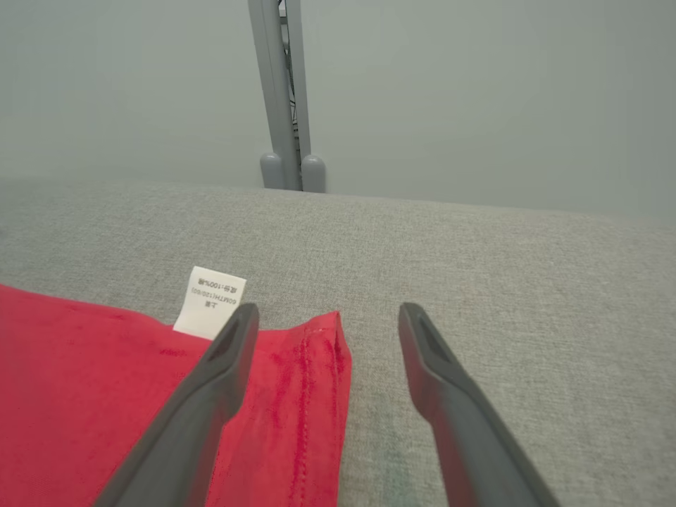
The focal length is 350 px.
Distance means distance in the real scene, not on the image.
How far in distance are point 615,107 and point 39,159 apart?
968mm

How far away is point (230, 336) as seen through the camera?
3.49 inches

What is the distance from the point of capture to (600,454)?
12.6 centimetres

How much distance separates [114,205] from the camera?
26.2 cm

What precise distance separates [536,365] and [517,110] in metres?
0.427

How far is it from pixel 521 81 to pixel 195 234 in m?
0.445

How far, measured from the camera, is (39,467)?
0.110 m

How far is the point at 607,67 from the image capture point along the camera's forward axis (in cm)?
42.9

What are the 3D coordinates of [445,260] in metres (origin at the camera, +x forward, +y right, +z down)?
(0.209, 0.063, 0.005)

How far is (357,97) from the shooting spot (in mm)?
504

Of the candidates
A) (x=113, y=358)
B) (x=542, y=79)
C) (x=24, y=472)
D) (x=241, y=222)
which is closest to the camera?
(x=24, y=472)

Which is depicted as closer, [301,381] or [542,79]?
[301,381]

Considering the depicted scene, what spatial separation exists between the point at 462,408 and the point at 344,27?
495mm

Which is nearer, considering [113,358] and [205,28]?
[113,358]

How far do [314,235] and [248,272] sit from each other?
0.052 metres

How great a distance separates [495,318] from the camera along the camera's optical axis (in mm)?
175

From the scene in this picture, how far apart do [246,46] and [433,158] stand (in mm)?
306

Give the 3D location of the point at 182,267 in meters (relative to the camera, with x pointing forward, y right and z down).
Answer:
(0.199, -0.091, 0.008)

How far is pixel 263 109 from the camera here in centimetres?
53.8

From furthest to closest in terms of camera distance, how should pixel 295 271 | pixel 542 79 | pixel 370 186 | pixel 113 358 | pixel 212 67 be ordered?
pixel 370 186, pixel 212 67, pixel 542 79, pixel 295 271, pixel 113 358

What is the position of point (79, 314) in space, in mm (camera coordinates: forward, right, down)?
(158, -124, 29)

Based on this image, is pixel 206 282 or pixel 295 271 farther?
pixel 295 271

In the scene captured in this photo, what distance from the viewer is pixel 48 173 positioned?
68.5 centimetres
